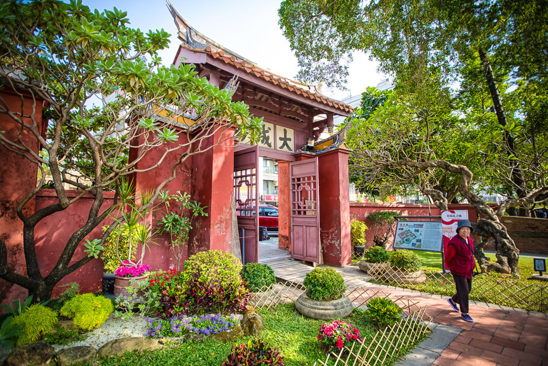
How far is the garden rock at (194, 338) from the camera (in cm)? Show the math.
Edge pixels: (183, 337), (205, 337)
Physical span ~ 27.2 cm
Span in the image = 205 - 183 = 22 px
Focal length ~ 250 px
Distance from the camera = focal length * physical span / span in the image = 250 * 27.2 / 22 = 309.1 cm
